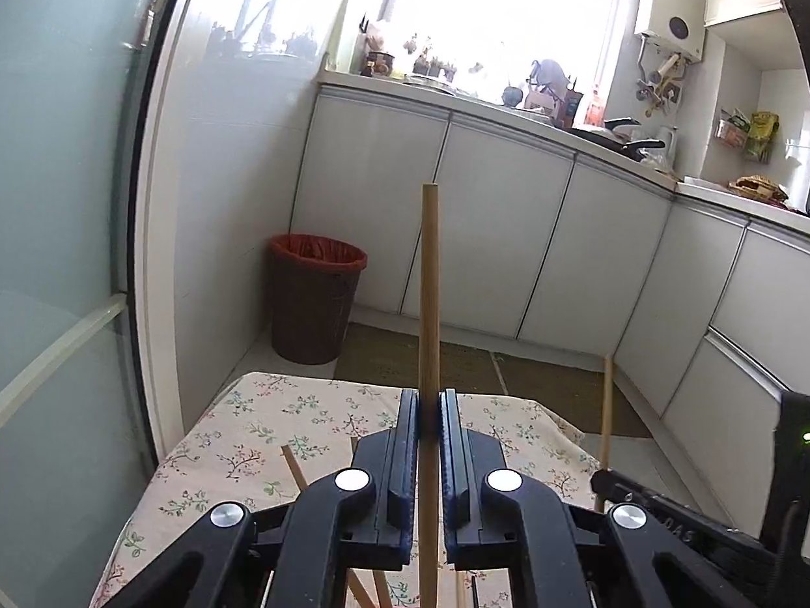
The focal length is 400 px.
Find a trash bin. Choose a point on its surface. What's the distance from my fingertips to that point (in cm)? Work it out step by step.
Where the fingertips would meet: at (430, 410), depth ≈ 13.1 cm
Trash bin: at (313, 270), depth ≈ 94.1 cm
Forward = object depth - fingertip depth = 94.1 - 13.1 = 81.0 cm
Right of the fingertips ≈ -28.3 cm
Down from the fingertips ≈ -11.8 cm
Distance = √(forward² + right² + down²) = √(81.0² + (-28.3)² + (-11.8)²) = 86.6 cm
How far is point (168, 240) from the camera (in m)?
0.323
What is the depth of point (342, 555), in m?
0.064
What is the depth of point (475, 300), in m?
1.295
